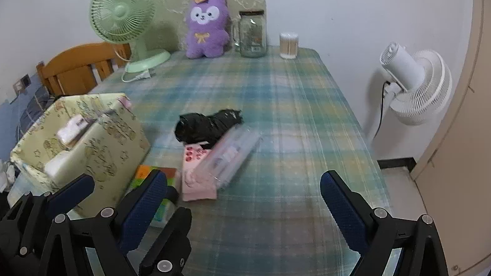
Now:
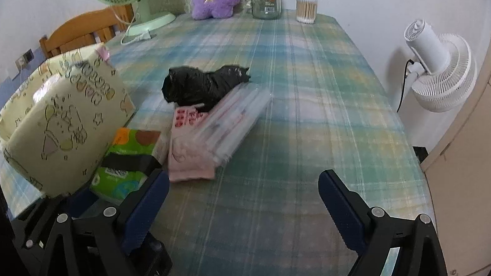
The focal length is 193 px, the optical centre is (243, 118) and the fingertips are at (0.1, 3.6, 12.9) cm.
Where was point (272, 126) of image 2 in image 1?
[261, 157]
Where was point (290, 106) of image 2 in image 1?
[275, 140]
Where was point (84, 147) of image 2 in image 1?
[114, 178]
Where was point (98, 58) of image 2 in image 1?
[121, 107]
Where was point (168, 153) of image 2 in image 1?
[182, 181]
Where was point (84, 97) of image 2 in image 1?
[113, 139]
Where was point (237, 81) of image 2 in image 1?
[232, 122]
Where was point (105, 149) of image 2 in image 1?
[129, 179]
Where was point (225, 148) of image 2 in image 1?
[225, 176]
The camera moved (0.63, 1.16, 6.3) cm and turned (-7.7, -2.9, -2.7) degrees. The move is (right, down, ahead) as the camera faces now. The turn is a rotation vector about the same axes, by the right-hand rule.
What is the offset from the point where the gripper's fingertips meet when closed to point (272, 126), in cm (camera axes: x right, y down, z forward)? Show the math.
In image 1: (261, 157)
Lens distortion: small
Without the rotation = (261, 157) rotated by (7.7, 2.9, 2.7) degrees = (269, 132)
Shift in y = 132 − 126 = 6 px, too small to triangulate
Estimated depth ≈ 19.0 cm
Right of the camera = (x − centre x) × depth ÷ focal length = (272 − 243) × 19.0 ÷ 193 = 2.9 cm
Down from the camera = (y − centre y) × depth ÷ focal length = (126 − 118) × 19.0 ÷ 193 = 0.8 cm
Offset = (right, down, depth) − fingertips = (2.9, 0.8, 19.0) − (0.1, 3.6, 12.9) = (2.8, -2.8, 6.1) cm
Would closing now pinch that exact spot? no
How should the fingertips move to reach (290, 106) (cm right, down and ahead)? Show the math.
In image 1: (275, 140)
Lens distortion: too large to triangulate
Estimated depth ≈ 20.9 cm
Right of the camera ≈ 5.3 cm
Down from the camera ≈ -1.3 cm
Offset = (right, down, depth) − fingertips = (5.3, -1.3, 20.9) − (0.1, 3.6, 12.9) = (5.2, -4.9, 8.0) cm
Would closing now pinch that exact spot? no
